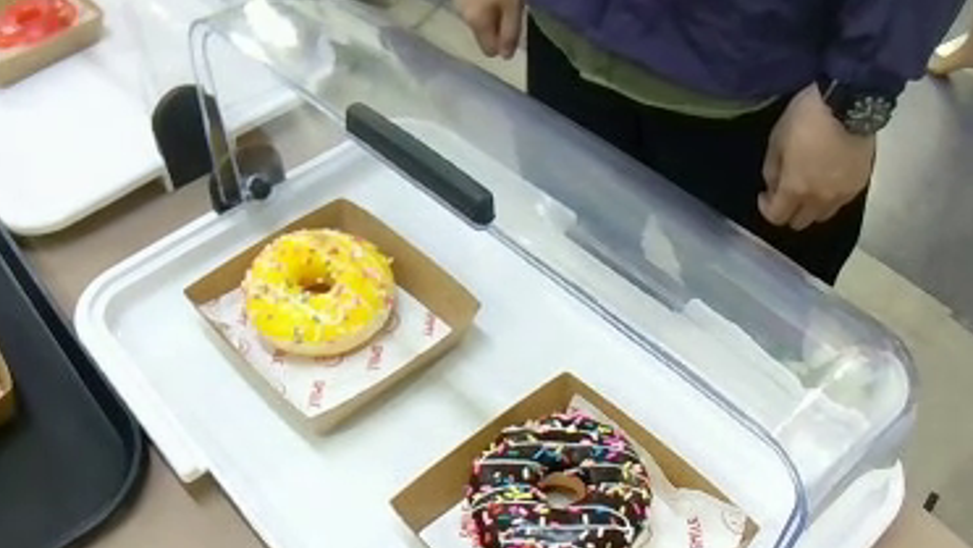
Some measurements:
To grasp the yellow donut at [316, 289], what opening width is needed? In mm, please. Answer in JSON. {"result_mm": 91}
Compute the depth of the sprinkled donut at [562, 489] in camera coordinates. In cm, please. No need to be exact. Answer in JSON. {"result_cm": 46}
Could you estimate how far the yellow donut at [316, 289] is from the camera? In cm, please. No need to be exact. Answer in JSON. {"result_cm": 59}
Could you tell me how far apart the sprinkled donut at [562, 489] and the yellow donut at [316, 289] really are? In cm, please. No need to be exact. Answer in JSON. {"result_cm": 21}
